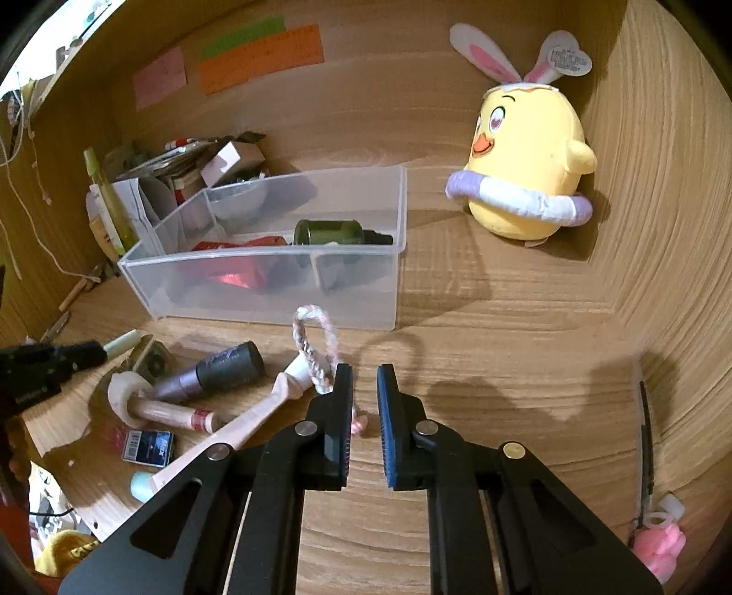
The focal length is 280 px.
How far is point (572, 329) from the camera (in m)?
0.183
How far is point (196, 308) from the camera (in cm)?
22.6
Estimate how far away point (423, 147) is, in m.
0.341
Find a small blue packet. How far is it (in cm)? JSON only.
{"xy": [149, 447], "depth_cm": 13.6}
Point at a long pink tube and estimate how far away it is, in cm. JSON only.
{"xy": [237, 425], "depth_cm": 14.1}
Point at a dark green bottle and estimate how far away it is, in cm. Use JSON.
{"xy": [334, 234], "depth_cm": 23.0}
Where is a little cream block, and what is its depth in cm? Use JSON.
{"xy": [156, 361], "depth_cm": 18.5}
